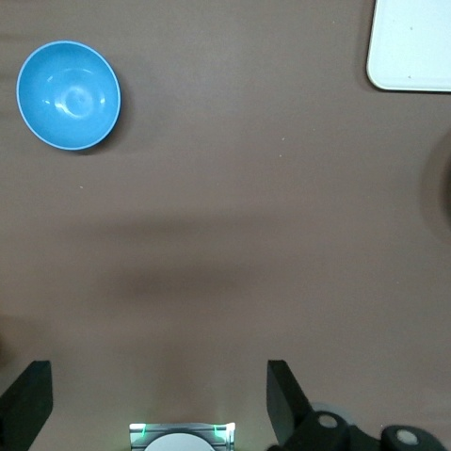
<question>Check whether the width of the blue bowl is under 30cm. Return a boolean.</question>
<answer>true</answer>
<question>Say the depth of the blue bowl. Answer in cm.</question>
<answer>50.2cm</answer>
